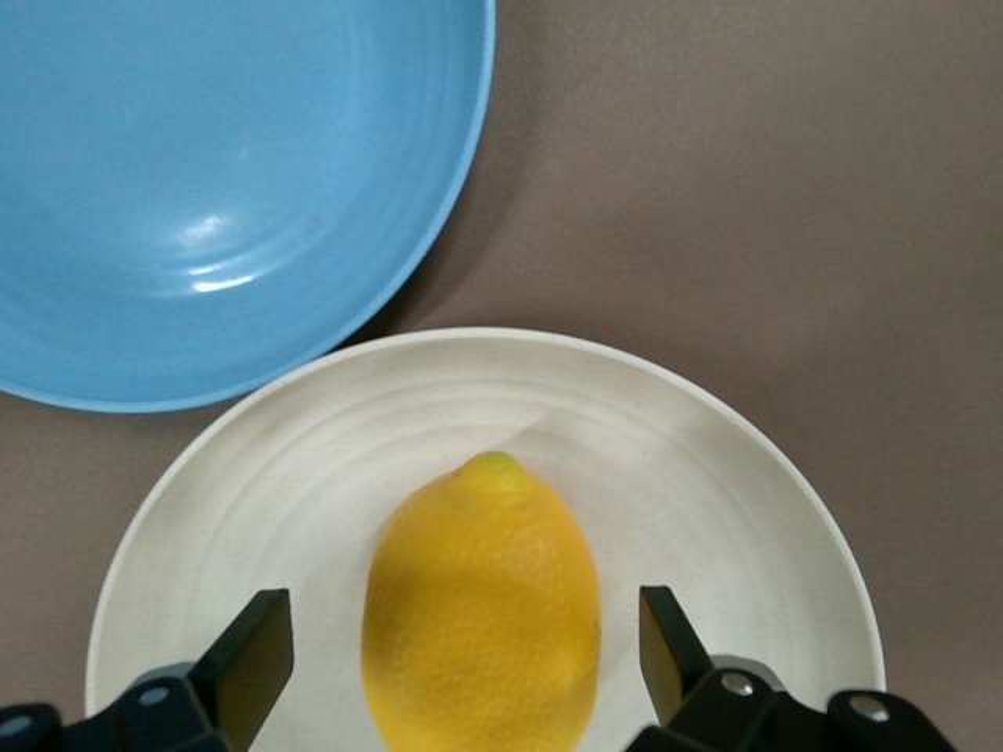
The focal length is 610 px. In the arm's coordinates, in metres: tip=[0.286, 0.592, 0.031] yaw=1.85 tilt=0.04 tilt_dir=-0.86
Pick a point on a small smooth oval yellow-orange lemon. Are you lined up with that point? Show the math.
Small smooth oval yellow-orange lemon: at (481, 619)
Going straight down, the gripper lands at: (465, 599)
Gap right in the picture ≈ 0.006 m
Gap up in the picture ≈ 0.012 m, after correcting for the viewing angle (in raw pixels, the point is below the landing spot)
Picture right, in the arm's axes = (cos(yaw), sin(yaw)) = (cos(1.85), sin(1.85)) = (-0.276, 0.961)
Picture up, in the arm's axes = (-sin(yaw), cos(yaw)) = (-0.961, -0.276)
Move = gap right × picture right + gap up × picture up = 0.006 × (-0.276, 0.961) + 0.012 × (-0.961, -0.276) = (-0.013, 0.002) m
Target = tip + move = (0.286, 0.592) + (-0.013, 0.002) = (0.273, 0.594) m
Length of the move = √((-0.013)² + 0.002²) = 0.013 m
Lined up (within 0.02 m)? 0.013 < 0.02, so yes
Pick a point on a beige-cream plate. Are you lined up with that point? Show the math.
Beige-cream plate: at (706, 470)
Going straight down, the gripper lands at: (465, 599)
Gap right in the picture ≈ 0.067 m
Gap up in the picture ≈ 0.033 m
Picture right, in the arm's axes = (cos(yaw), sin(yaw)) = (cos(1.85), sin(1.85)) = (-0.276, 0.961)
Picture up, in the arm's axes = (-sin(yaw), cos(yaw)) = (-0.961, -0.276)
Move = gap right × picture right + gap up × picture up = 0.067 × (-0.276, 0.961) + 0.033 × (-0.961, -0.276) = (-0.050, 0.055) m
Target = tip + move = (0.286, 0.592) + (-0.050, 0.055) = (0.236, 0.647) m
Length of the move = √((-0.050)² + 0.055²) = 0.074 m
Lined up (within 0.02 m)? 0.074 ≥ 0.02, so no
